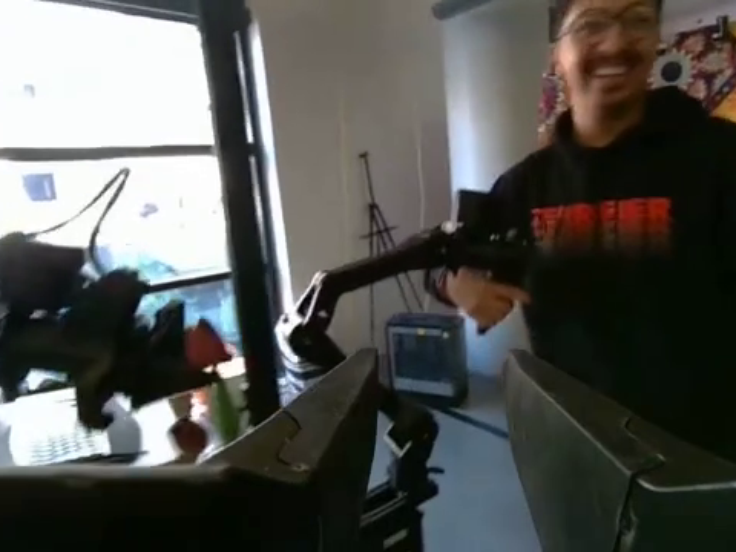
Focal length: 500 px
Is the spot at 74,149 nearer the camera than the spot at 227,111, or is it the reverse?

the spot at 227,111

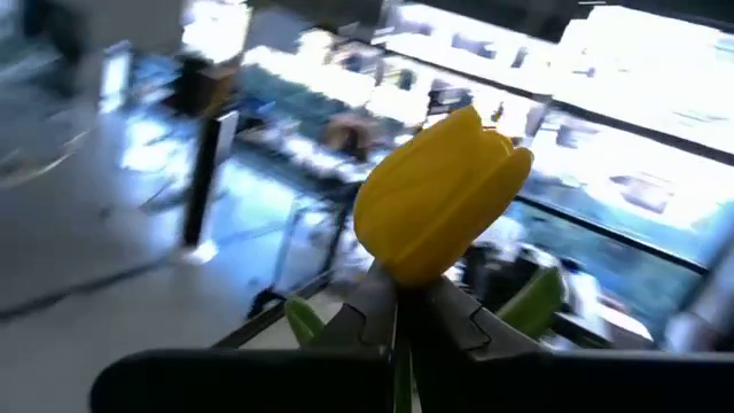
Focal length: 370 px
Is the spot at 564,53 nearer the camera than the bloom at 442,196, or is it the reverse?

the bloom at 442,196

